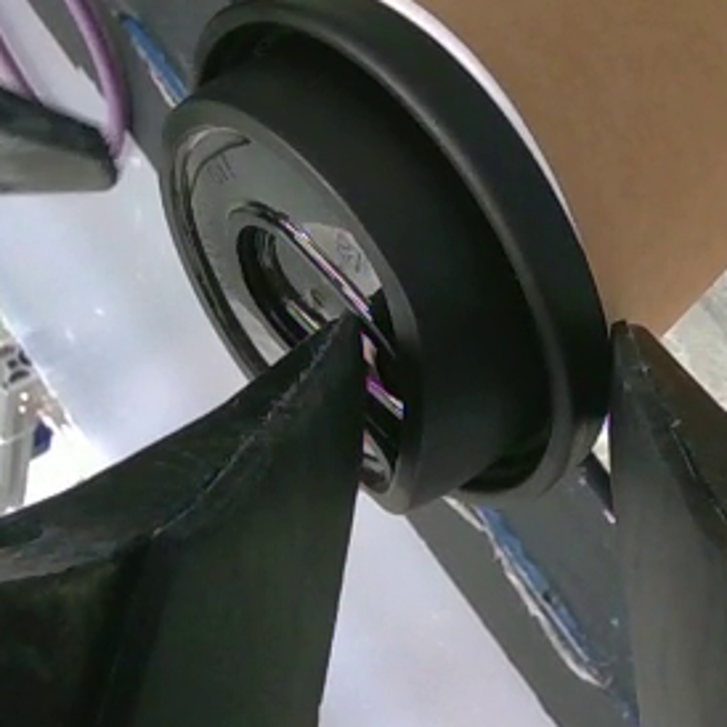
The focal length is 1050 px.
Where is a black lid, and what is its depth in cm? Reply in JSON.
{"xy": [351, 176], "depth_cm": 13.2}
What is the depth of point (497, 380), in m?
0.138
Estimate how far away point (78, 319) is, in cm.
62.3
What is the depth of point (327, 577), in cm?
12.1
